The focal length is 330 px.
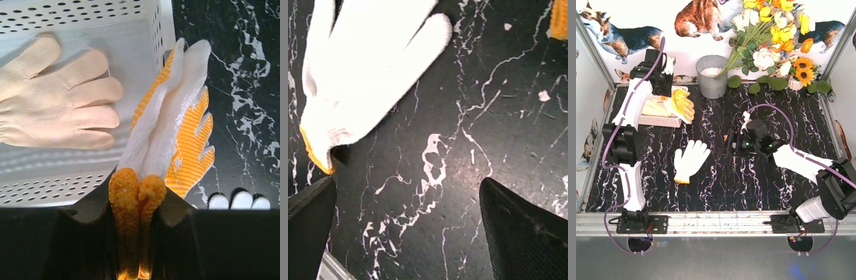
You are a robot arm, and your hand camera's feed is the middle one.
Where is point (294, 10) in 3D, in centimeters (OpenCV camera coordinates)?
(-14.4, -14.0, 34.3)

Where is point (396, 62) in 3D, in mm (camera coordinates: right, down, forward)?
(-25, -61, 257)

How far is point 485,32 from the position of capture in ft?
0.70

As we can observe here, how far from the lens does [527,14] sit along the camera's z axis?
19.5 centimetres

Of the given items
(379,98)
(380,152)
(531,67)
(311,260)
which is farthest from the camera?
(380,152)

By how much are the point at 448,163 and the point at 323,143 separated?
135 millimetres

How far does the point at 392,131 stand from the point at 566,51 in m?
0.15

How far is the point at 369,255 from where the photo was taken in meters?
0.33

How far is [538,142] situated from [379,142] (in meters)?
0.14

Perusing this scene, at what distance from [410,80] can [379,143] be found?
73 millimetres

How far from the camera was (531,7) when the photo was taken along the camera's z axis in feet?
0.63

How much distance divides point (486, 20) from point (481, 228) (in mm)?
145

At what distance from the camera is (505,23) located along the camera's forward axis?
20.4 cm

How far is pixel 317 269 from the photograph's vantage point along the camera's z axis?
0.12 meters

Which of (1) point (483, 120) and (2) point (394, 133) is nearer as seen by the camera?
(1) point (483, 120)

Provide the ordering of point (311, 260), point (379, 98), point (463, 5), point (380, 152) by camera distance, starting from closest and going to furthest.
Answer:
point (311, 260), point (463, 5), point (379, 98), point (380, 152)

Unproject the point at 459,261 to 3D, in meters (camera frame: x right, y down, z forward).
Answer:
(0.025, 0.096, 0.258)

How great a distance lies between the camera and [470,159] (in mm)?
236

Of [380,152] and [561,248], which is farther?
[380,152]

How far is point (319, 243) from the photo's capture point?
0.392 feet

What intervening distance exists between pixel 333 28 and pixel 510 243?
27.0 cm

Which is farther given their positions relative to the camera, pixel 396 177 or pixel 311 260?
pixel 396 177

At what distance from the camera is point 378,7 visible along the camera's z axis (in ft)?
0.85
